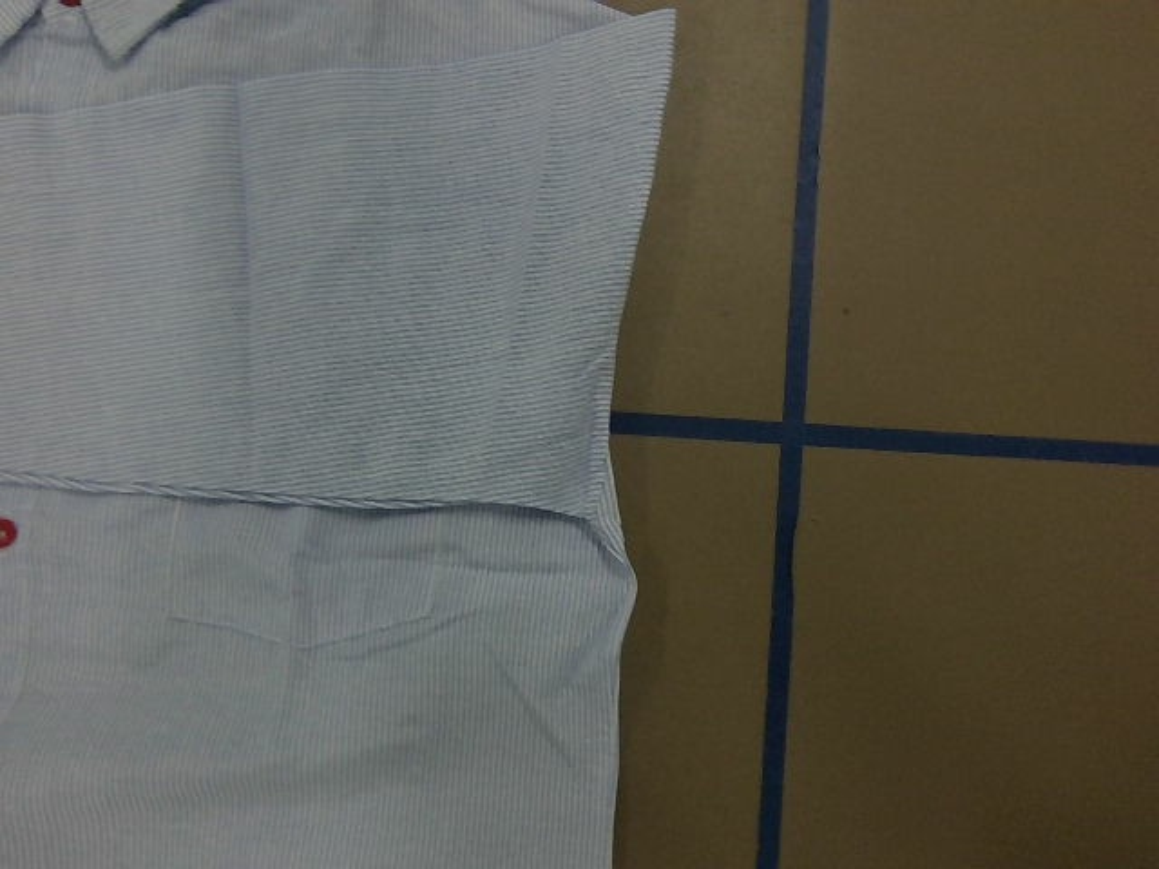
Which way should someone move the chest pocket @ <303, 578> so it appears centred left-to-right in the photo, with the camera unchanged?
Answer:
right
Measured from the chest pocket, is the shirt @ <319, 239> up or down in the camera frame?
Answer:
up
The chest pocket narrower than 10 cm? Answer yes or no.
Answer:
yes
